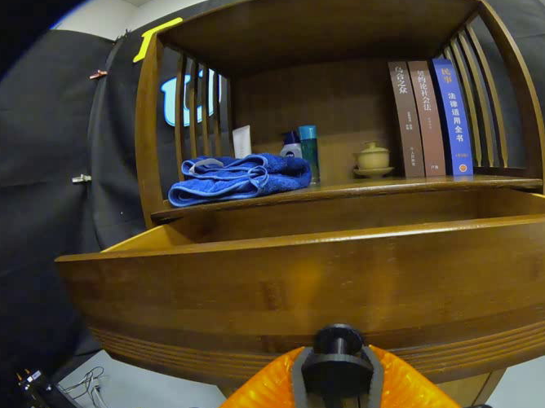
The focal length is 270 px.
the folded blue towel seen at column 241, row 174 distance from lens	36.6 cm
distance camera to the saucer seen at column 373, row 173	50.2 cm
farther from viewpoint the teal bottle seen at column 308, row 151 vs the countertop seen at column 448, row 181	The teal bottle
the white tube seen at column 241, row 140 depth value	59.3 cm
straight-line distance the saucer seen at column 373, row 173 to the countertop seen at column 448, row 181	25.4 cm
